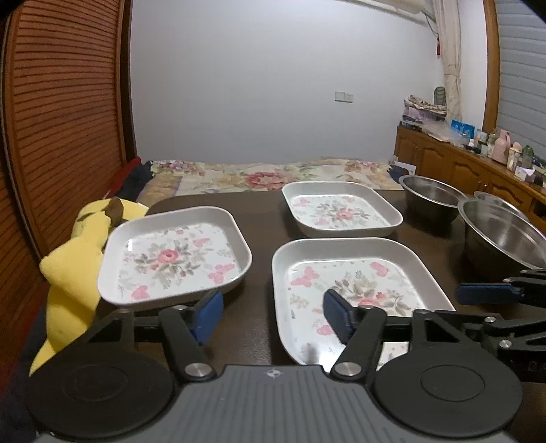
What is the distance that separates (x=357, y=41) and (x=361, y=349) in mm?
2448

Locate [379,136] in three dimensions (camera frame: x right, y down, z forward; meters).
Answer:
(0.988, -0.962, 2.142)

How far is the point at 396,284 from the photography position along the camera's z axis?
236mm

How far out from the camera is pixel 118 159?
1.014 m

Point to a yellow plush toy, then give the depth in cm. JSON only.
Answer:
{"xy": [78, 252], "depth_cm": 33.8}

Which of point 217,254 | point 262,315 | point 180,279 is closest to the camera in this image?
point 262,315

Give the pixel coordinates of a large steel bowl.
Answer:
[505, 239]

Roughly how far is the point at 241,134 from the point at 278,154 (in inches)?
14.96

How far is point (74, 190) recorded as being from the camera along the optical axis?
67.7 centimetres

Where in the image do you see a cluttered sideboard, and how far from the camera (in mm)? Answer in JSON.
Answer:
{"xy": [478, 164], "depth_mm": 1192}

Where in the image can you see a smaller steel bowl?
(430,198)

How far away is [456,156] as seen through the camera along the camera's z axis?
4.575ft

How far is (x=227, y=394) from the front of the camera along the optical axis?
0.173 ft

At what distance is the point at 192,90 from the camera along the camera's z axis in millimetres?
1765

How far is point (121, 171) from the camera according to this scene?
1.014 metres

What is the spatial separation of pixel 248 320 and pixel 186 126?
213.0 centimetres

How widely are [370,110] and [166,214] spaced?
226.9 centimetres

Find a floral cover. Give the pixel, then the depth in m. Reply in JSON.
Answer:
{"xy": [273, 177], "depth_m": 1.268}

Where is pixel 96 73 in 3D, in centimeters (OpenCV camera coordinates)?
(-72.1, -66.4, 66.6)

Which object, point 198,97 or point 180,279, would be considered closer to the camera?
point 180,279

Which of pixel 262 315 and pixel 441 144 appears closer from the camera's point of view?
pixel 262 315

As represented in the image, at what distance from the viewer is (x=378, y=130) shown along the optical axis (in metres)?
2.105
